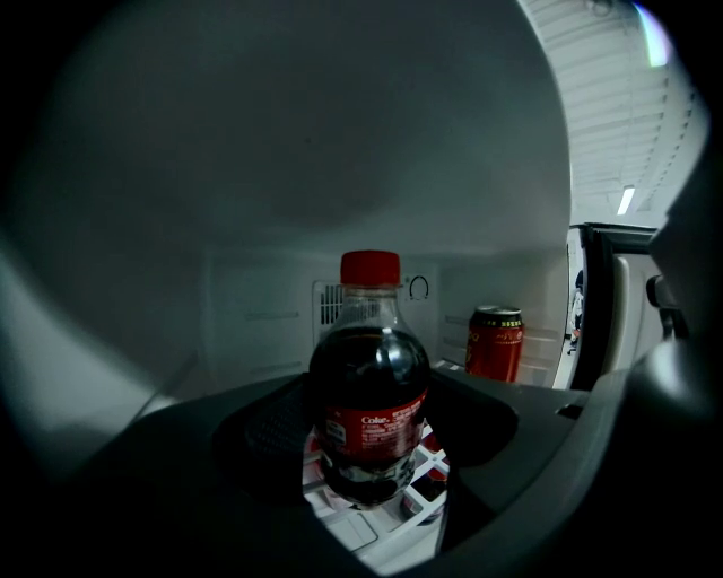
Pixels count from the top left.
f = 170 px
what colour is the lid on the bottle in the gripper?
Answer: the lid is red.
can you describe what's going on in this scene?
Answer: a dark gripper is holding a plastic bottle of dark soda inside what looks like an open fridge. a drink can stands off to the right, and more items can be seen down below through the gap in the gripper. past the open door there's a room with a white ceiling and bright lights.
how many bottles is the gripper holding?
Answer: it's holding one bottle.
What depth would a depth sensor at the camera report for the spot at (369, 384)?
Answer: 0.085 metres
